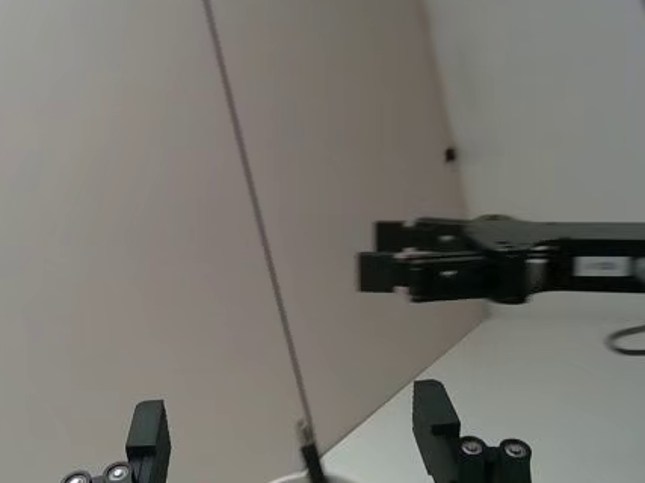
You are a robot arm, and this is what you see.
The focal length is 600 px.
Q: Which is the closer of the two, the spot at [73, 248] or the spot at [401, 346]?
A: The spot at [73, 248].
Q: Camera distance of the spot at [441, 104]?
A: Roughly 84.8 cm.
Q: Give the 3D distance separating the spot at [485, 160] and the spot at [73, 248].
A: Roughly 60.1 cm.
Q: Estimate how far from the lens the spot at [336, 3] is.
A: Roughly 68.0 cm.
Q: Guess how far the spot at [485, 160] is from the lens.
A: Roughly 85.3 cm.
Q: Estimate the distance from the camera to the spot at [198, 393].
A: Roughly 51.7 cm.
